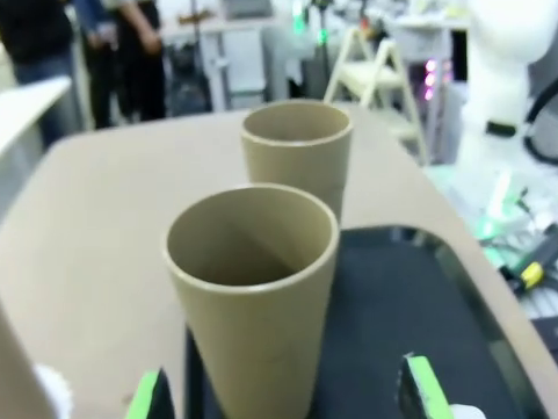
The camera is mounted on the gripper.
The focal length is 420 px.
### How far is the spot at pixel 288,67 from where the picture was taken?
Roughly 232.4cm.

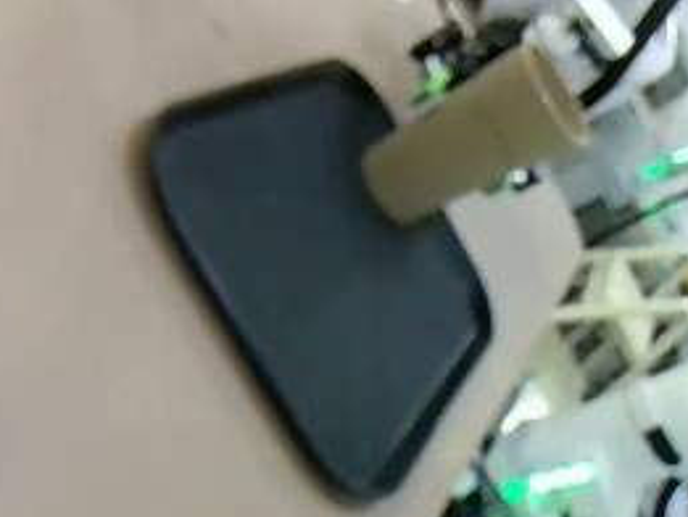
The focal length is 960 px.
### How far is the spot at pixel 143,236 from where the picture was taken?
Roughly 50.8cm.

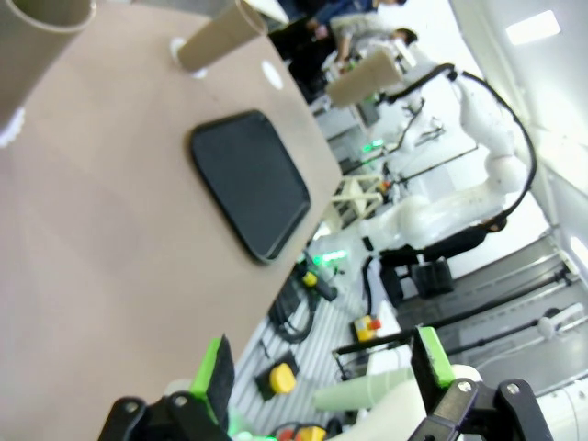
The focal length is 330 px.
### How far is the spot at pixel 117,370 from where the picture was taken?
Roughly 27.7cm.

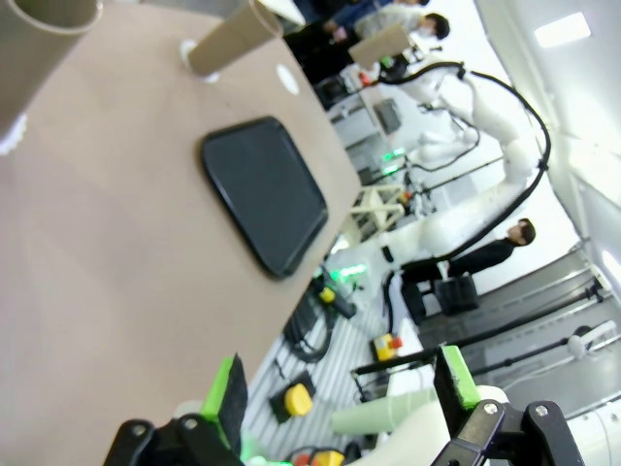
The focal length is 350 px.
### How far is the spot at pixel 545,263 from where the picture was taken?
Roughly 373.1cm.

